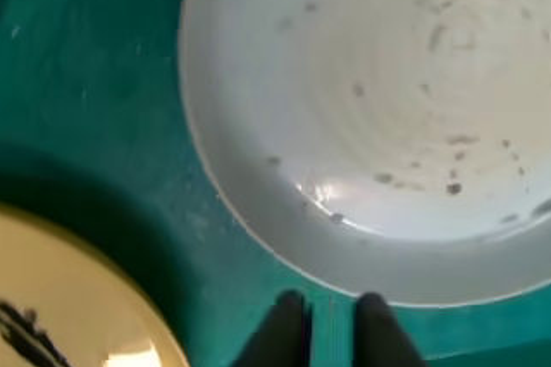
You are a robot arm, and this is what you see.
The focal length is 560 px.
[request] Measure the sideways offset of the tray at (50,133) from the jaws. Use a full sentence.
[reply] Lining my fingers up with the tray at (50,133) takes a sideways move of 8.9 cm left.
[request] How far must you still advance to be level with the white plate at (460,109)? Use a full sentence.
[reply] The forward distance from the fingertips along the tool axis to the white plate at (460,109) is 10.9 cm.
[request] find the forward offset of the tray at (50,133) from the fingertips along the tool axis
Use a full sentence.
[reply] Along the gripper's pointing direction, the tray at (50,133) lies ahead of the fingertips by 8.8 cm.
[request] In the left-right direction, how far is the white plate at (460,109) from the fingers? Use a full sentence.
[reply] The sideways correction needed to align the end effector with the white plate at (460,109) is 4.6 cm right.
